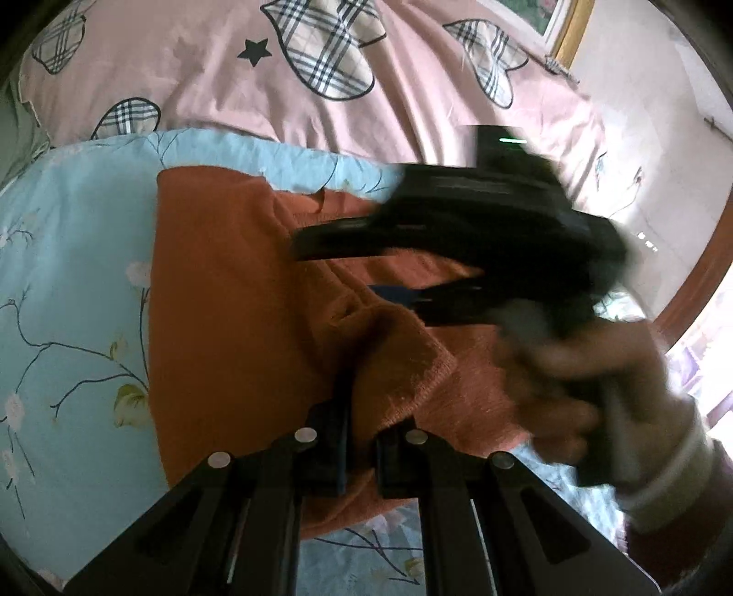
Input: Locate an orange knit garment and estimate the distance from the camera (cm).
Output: x=220, y=321, 13cm
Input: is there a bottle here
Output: No
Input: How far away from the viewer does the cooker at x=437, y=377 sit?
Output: I can't see the cooker here.
